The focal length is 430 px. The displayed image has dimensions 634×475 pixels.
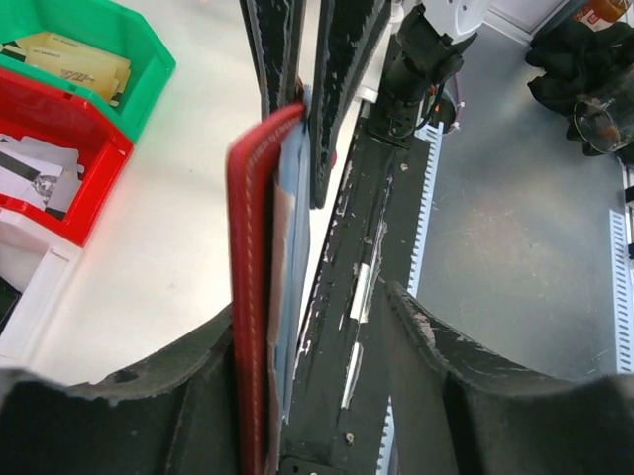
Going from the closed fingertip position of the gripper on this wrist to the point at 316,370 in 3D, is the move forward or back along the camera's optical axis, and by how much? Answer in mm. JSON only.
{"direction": "forward", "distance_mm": 309}

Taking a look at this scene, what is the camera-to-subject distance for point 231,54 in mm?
558

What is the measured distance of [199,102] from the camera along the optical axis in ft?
1.705

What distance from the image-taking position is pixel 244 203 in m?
0.079

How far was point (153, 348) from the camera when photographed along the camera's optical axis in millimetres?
415

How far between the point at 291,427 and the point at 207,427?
386 millimetres

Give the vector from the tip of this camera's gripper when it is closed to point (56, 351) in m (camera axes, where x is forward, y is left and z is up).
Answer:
(0.240, 0.236, -0.084)

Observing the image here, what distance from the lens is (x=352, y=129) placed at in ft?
1.920

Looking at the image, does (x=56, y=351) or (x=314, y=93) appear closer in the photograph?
(x=314, y=93)

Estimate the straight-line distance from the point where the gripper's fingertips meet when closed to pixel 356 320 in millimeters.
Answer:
354

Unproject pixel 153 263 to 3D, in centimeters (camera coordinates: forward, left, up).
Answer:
(44.0, 16.7, -2.7)

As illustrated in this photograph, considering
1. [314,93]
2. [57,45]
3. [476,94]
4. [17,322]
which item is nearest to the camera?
[314,93]

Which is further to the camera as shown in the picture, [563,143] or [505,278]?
[563,143]

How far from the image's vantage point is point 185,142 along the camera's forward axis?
0.497 metres

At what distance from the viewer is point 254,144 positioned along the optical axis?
0.265 feet

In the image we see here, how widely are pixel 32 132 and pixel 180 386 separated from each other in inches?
18.77

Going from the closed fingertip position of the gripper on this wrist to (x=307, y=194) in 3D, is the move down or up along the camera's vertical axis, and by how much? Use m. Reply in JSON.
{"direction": "up", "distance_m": 0.031}

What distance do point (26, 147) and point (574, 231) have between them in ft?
2.424

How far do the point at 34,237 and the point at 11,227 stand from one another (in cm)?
1.7

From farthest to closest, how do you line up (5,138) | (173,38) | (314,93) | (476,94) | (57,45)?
(476,94) > (173,38) > (57,45) > (5,138) > (314,93)

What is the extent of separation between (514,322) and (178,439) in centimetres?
58.3

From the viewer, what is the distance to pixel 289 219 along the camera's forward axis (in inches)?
3.76

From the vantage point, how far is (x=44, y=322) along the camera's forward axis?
0.370 m

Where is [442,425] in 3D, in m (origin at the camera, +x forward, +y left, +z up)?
(0.073, -0.022, -0.032)

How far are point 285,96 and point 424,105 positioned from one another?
568 millimetres

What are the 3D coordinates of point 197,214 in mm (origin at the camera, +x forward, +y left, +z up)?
(473, 130, 25)

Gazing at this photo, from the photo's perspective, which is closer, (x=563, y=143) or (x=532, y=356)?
(x=532, y=356)
